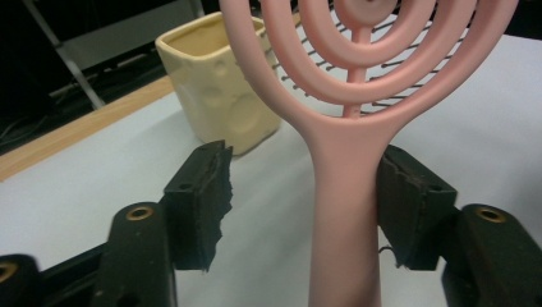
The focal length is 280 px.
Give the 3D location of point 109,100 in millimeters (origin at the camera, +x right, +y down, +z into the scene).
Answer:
(-959, -318, 1636)

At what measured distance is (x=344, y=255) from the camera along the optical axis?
0.094m

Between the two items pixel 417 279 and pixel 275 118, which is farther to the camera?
pixel 275 118

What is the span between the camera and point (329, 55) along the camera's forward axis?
0.078 metres

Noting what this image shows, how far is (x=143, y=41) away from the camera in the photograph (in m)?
1.547

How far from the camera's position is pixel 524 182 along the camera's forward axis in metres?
0.223

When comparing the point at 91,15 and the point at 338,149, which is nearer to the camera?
the point at 338,149

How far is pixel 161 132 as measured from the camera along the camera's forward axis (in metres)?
0.332

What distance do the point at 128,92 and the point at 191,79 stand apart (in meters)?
1.688

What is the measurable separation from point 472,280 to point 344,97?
0.055 m

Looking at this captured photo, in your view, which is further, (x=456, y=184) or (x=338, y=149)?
(x=456, y=184)

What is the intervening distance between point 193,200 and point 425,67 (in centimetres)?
7.4

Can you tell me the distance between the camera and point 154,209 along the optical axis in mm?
70

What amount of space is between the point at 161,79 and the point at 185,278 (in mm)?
366

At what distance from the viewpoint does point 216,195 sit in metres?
0.086

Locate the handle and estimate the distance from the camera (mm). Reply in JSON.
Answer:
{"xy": [345, 224], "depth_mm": 93}

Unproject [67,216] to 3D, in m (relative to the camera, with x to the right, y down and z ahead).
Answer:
(-0.192, 0.059, 0.259)

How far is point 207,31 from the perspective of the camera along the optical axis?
0.896 ft
